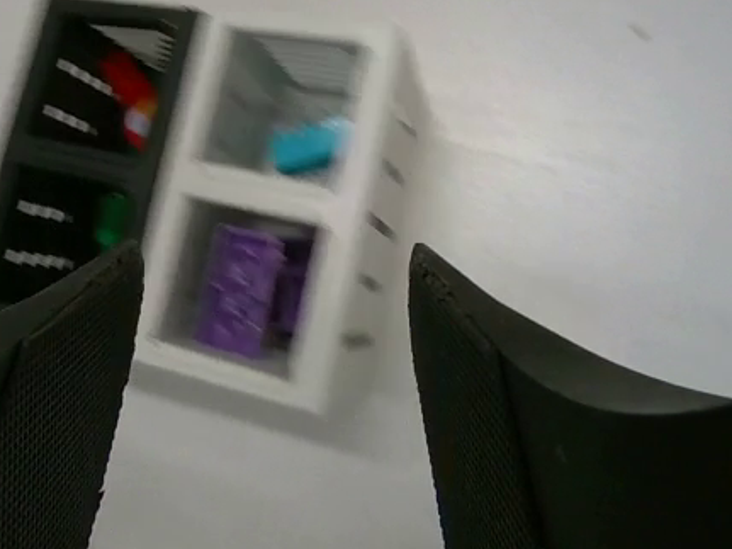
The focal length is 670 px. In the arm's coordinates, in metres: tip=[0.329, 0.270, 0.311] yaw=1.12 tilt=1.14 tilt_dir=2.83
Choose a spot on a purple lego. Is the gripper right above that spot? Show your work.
Purple lego: at (245, 259)
Where the gripper would land: (429, 315)
Gap right in the image ~ -0.082 m
Gap up in the image ~ 0.025 m
Image right, in the arm's axes = (cos(yaw), sin(yaw)) = (cos(1.12), sin(1.12)) = (0.436, 0.900)
Image up, in the arm's axes = (-sin(yaw), cos(yaw)) = (-0.900, 0.436)
Move = gap right * image right + gap up * image up = -0.082 * (0.436, 0.900) + 0.025 * (-0.900, 0.436) = (-0.058, -0.063) m
New position = tip + move = (0.329, 0.270) + (-0.058, -0.063) = (0.271, 0.207) m
Length of the move = sqrt((-0.058)**2 + (-0.063)**2) = 0.086 m
Lined up (within 0.02 m)? 0.086 >= 0.02, so no
